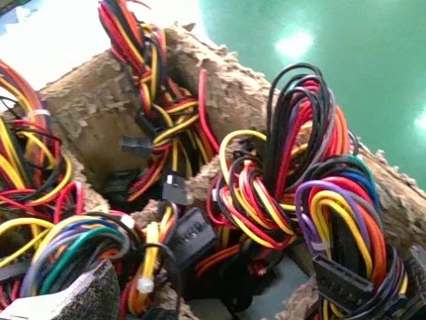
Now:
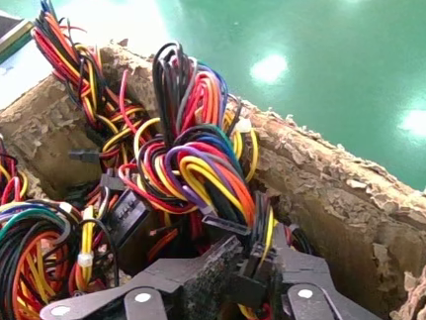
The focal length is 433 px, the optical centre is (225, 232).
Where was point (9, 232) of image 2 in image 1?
[75, 253]
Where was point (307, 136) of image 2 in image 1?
[400, 179]
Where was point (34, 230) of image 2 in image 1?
[99, 251]
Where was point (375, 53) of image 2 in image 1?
[410, 48]
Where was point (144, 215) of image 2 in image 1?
[213, 240]
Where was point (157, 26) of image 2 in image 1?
out of view
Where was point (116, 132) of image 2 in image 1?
[170, 125]
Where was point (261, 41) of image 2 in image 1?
[294, 17]
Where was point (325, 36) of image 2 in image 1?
[362, 22]
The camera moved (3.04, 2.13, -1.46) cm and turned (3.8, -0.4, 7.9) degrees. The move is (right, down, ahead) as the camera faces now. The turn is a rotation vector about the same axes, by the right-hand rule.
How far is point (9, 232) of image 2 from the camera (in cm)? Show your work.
Match in image 1: (75, 253)
Lens distortion: small
With the camera's turn undone = (75, 253) rotated by (-3.8, 0.4, -7.9) degrees = (84, 302)
Shift in x = 84 - 9 = 75 px
Pixels from centre = 84 - 225 = -141 px
Depth = (focal length × move right - pixels from centre × move ahead) / shift = (433 × 3.04 - (-141) × (-1.46)) / 75 = (1316.32 - 205.86) / 75 = 1110.46 / 75 = 14.8 cm
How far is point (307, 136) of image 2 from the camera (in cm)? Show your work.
Match in image 1: (400, 179)
Lens distortion: small
With the camera's turn undone = (400, 179) rotated by (-3.8, 0.4, -7.9) degrees = (395, 184)
Shift in x = 395 - 307 = 88 px
Pixels from centre = 395 - 225 = 170 px
Depth = (focal length × move right - pixels from centre × move ahead) / shift = (433 × 3.04 - 170 × (-1.46)) / 88 = (1316.32 - (-248.2)) / 88 = 1564.52 / 88 = 17.8 cm
